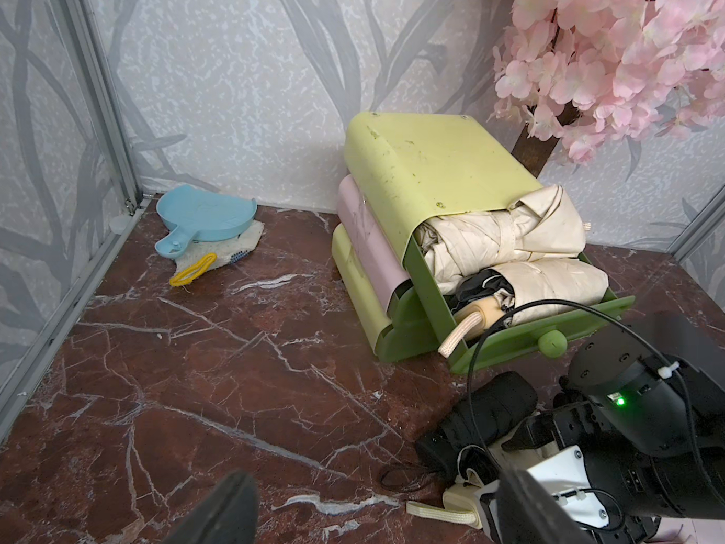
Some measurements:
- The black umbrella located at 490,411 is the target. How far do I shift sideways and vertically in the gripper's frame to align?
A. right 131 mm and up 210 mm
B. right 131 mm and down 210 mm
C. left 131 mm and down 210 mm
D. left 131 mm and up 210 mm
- B.
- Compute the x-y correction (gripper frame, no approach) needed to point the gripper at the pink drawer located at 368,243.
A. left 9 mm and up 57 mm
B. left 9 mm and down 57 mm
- B.
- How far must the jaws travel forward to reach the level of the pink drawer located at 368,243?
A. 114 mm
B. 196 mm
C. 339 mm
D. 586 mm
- C.
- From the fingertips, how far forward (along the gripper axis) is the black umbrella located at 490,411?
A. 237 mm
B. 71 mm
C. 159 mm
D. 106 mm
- A.
